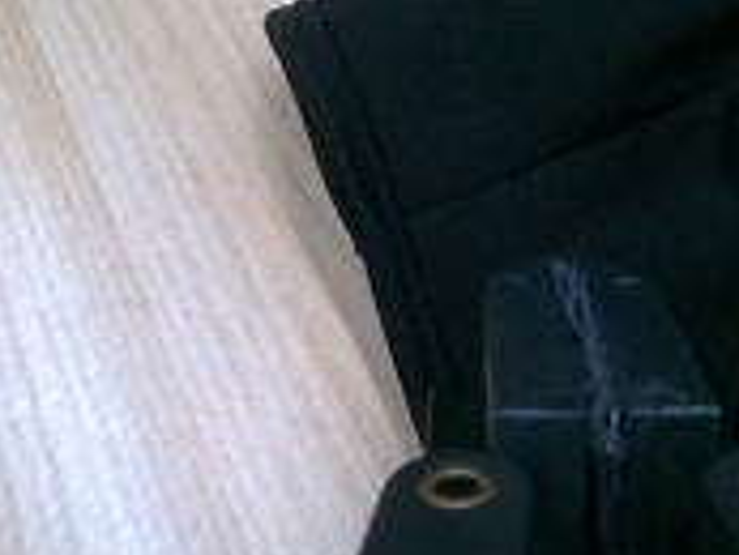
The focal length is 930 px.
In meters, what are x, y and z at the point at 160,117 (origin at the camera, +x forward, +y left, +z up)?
(0.139, 0.030, 0.023)

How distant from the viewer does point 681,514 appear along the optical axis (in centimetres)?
7.2

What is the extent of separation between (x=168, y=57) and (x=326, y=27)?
0.034m

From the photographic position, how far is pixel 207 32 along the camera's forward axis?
0.474ft

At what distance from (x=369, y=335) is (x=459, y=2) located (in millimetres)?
43

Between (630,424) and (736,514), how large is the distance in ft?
0.036

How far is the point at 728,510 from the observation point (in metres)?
0.064

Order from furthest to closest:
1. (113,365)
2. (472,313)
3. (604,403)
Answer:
(113,365) → (472,313) → (604,403)

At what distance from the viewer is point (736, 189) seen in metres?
0.104

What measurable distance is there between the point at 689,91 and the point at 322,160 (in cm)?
4.7

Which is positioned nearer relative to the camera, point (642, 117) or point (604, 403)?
point (604, 403)

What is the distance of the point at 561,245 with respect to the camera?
0.106 meters

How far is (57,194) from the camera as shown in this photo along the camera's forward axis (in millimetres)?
136

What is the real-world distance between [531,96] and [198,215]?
0.161 feet

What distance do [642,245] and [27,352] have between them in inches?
3.14

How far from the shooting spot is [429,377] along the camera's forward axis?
10.4 centimetres

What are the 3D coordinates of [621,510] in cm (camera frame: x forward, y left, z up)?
(7.2, -2.0, -1.9)

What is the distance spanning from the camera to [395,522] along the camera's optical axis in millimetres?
65

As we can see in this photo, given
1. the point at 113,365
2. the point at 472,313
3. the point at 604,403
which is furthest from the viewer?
the point at 113,365

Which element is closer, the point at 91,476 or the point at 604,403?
the point at 604,403

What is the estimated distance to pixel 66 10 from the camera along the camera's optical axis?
15.0cm

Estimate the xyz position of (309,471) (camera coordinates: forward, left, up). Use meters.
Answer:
(0.114, 0.007, -0.024)

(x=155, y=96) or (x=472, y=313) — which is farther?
(x=155, y=96)
